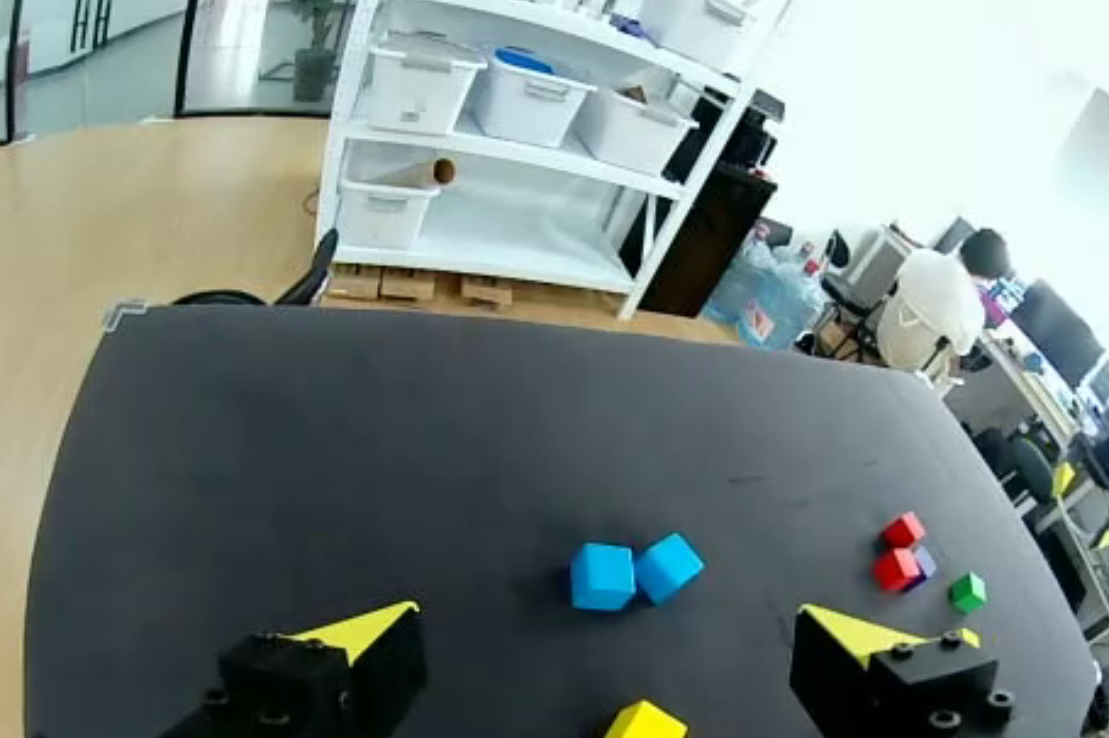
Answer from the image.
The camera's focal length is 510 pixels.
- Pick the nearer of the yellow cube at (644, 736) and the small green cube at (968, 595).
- That would be the yellow cube.
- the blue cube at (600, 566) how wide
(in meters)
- Probably around 0.037 m.
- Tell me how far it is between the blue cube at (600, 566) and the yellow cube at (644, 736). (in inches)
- They're about 4.0 in apart.
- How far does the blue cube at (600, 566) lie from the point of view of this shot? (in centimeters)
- Roughly 28.9 cm from the viewpoint.
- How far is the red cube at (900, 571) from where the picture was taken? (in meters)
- 0.400 m, roughly.
